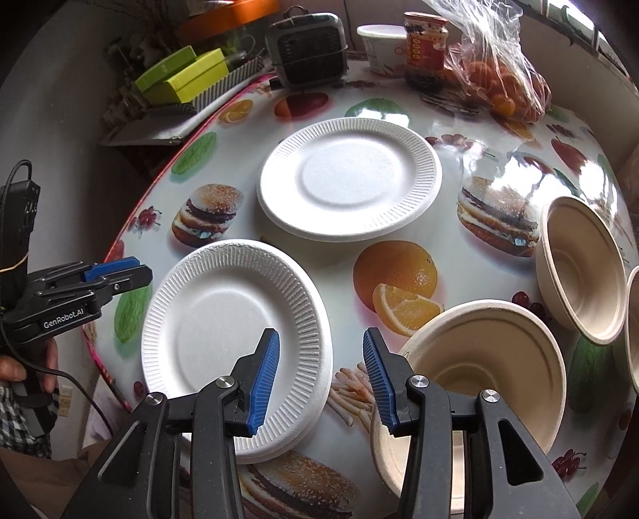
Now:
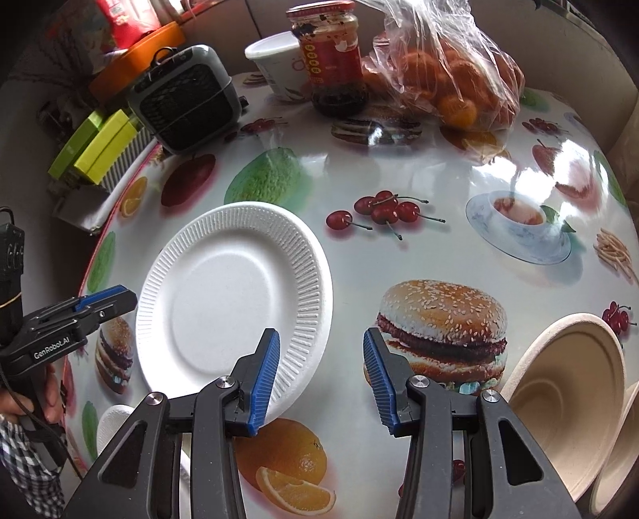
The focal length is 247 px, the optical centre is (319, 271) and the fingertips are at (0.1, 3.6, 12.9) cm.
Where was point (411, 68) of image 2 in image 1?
[476, 71]
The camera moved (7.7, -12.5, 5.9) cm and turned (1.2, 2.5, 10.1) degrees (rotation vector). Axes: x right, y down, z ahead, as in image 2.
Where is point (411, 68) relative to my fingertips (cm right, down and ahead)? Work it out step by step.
Same point in image 1: (476, 71)
Lens distortion: too large to triangulate
Depth by eye ≈ 17.5 cm
Right of the camera ≈ 9.5 cm
Down from the camera ≈ -20.8 cm
From the fingertips = (right, down, depth) - fingertips = (9.5, -20.8, 17.5) - (0.1, 3.6, 12.9) = (9.4, -24.4, 4.6) cm
Would closing now pinch that exact spot? no
